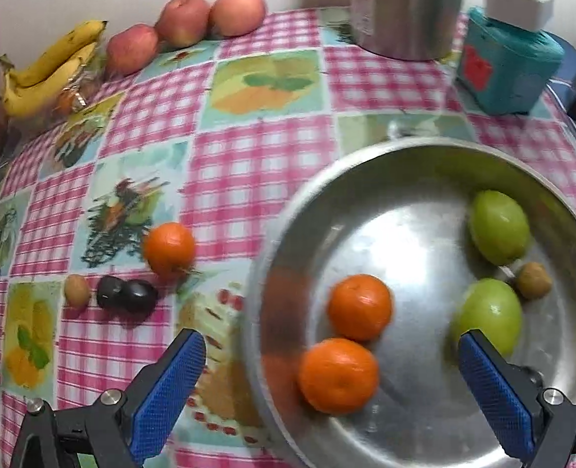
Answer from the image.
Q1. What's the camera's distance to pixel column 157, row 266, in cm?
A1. 18.2

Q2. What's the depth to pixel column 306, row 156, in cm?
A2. 23.1

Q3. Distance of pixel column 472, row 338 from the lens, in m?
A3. 0.091

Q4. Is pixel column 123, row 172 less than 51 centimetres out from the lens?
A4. Yes

